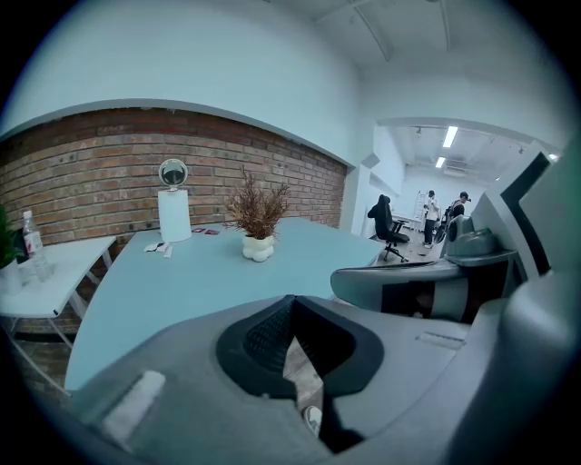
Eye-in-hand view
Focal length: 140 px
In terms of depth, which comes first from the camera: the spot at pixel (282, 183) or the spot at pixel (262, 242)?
spot at pixel (262, 242)
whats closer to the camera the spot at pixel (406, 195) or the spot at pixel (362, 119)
spot at pixel (362, 119)
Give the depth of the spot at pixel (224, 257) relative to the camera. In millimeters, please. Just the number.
424
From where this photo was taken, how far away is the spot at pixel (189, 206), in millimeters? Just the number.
672
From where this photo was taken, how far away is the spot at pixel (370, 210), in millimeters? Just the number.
2553
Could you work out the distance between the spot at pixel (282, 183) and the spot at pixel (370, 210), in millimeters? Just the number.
2244
